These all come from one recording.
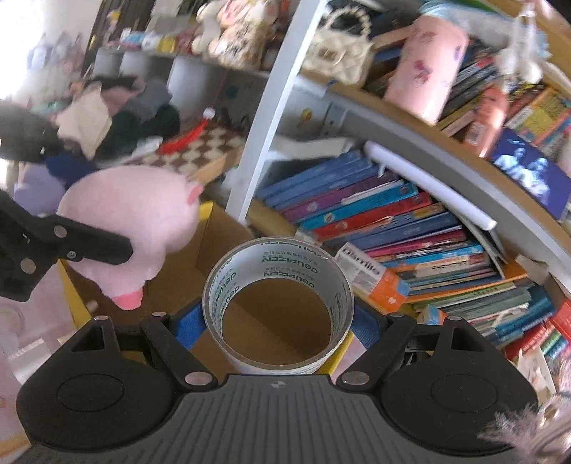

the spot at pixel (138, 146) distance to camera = 19.8 inches
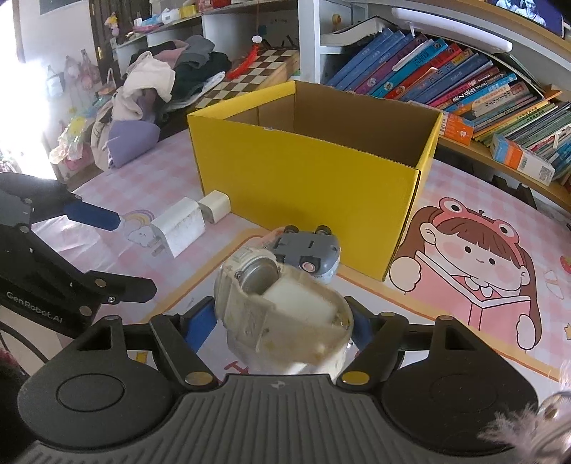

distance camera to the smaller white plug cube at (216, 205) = 11.6 inches
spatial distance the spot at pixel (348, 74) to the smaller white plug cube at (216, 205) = 18.6 inches
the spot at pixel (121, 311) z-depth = 8.7 inches
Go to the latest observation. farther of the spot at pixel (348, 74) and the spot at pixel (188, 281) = the spot at pixel (348, 74)
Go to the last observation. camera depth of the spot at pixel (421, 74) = 16.2 inches
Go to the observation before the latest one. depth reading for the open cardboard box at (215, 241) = 14.1 inches
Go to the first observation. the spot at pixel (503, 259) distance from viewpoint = 14.0 inches
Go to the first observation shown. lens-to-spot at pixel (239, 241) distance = 13.2 inches
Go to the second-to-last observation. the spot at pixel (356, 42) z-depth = 12.6 inches
